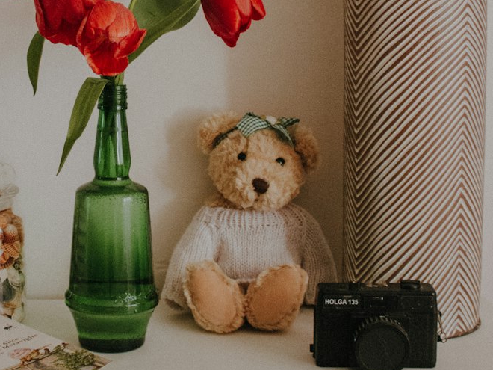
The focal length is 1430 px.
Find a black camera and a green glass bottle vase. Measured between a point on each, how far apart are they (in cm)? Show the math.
Black camera: at (376, 326), depth: about 124.8 cm
Green glass bottle vase: at (112, 241), depth: about 129.7 cm
Offset in the image plane: about 24.0 cm
Depth offset = 129.7 - 124.8 = 4.9 cm
Straight-line distance = sqrt(offset in the image plane^2 + depth offset^2) = sqrt(24.0^2 + 4.9^2) = 24.5 cm
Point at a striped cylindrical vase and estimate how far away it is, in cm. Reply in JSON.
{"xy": [416, 122], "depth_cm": 132.3}
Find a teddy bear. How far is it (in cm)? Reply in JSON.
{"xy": [249, 229], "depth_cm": 139.9}
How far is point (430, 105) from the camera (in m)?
1.32
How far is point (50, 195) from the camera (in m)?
1.48
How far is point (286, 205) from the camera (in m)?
1.43
